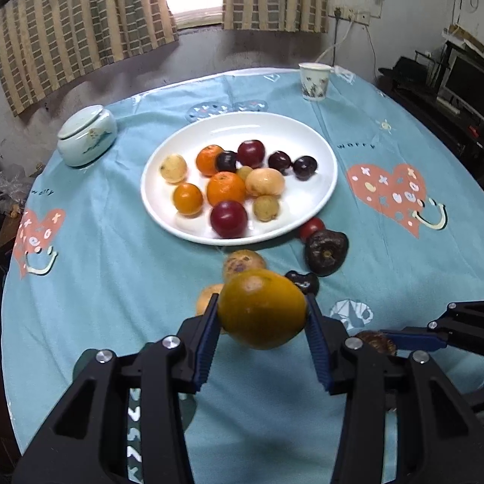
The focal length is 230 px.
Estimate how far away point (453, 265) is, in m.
0.234
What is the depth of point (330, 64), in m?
0.896
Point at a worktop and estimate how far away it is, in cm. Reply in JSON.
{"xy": [111, 283], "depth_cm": 22.0}
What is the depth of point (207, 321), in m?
0.092
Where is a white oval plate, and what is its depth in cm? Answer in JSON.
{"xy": [311, 211], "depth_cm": 22.8}
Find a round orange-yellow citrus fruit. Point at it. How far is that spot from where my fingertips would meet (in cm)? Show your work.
Where the fingertips would meet: at (261, 300), depth ≈ 13.1 cm
Round orange-yellow citrus fruit: at (262, 308), depth ≈ 9.1 cm
Forward = object depth − fingertip depth = 9.1 − 13.1 = -4.0 cm
Right of the fingertips ≈ 0.0 cm
Down from the fingertips ≈ -0.7 cm
Distance = √(forward² + right² + down²) = √((-4.0)² + 0.0² + (-0.7)²) = 4.1 cm
